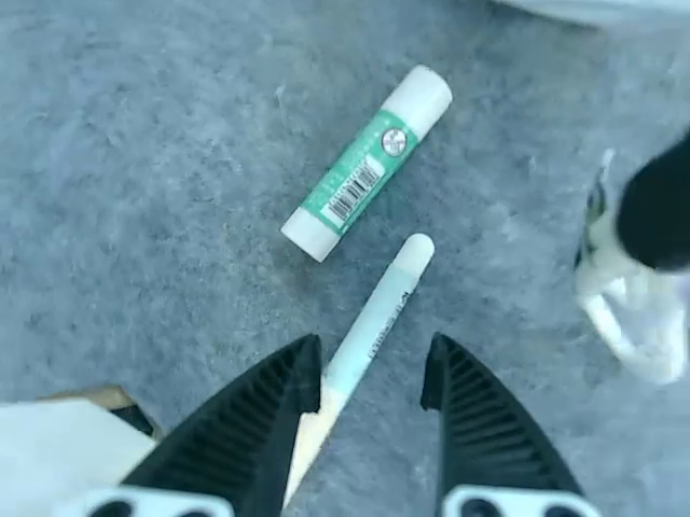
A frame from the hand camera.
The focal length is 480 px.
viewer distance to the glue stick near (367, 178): 7.2 inches
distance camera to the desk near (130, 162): 8.8 inches
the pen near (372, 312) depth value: 7.0 inches
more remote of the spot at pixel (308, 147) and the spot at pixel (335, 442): The spot at pixel (308, 147)
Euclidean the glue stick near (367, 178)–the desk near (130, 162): 4.5 inches
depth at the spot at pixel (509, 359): 6.8 inches
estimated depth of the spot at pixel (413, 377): 7.0 inches
